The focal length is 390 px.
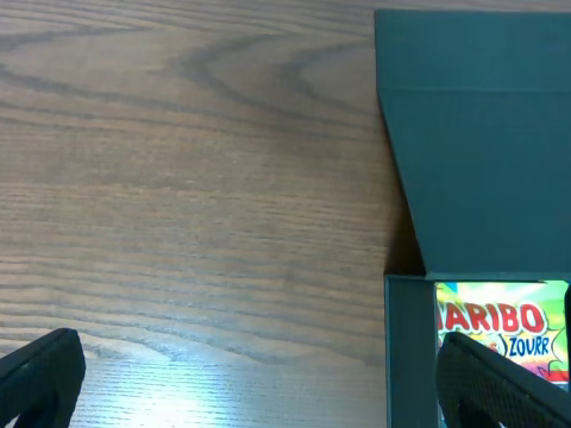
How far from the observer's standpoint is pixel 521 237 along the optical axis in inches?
10.71

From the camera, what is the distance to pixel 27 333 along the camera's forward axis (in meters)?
0.301

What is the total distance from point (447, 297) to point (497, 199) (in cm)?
8.5

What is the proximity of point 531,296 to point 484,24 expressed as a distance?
248 mm

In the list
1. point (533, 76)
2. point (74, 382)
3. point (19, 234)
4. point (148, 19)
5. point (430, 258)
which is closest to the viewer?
point (74, 382)

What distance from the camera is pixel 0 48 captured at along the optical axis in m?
0.326

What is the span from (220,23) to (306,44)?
8.0 centimetres

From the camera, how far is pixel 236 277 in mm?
322

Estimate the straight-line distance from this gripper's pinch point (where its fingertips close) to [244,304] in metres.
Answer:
0.231

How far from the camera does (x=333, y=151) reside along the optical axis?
0.343m

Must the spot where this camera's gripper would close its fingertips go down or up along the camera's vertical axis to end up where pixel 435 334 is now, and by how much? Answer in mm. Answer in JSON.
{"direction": "down", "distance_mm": 44}

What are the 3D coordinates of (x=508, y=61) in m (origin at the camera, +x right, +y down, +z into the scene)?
(0.204, -0.141, 0.369)

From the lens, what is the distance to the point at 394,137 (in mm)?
323

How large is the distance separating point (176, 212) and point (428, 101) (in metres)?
0.240

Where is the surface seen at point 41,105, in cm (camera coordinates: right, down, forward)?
(-21.6, -9.6, 32.4)

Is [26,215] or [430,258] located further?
[26,215]

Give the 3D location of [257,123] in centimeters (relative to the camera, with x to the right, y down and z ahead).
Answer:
(-2.5, -8.0, 34.0)

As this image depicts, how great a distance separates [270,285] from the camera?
324mm

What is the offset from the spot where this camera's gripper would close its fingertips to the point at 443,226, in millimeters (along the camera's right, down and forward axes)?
(116, -25, 179)

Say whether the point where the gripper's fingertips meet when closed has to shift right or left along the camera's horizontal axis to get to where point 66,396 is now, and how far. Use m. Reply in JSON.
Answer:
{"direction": "left", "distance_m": 0.043}

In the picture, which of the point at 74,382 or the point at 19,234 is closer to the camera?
the point at 74,382

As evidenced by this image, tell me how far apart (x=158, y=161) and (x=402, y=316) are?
0.237 metres

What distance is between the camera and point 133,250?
31.7 centimetres

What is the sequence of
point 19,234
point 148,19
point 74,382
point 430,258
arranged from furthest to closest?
point 148,19
point 19,234
point 430,258
point 74,382

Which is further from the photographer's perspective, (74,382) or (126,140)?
(126,140)

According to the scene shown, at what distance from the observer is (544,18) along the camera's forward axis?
378 mm

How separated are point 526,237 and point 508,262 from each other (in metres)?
0.028
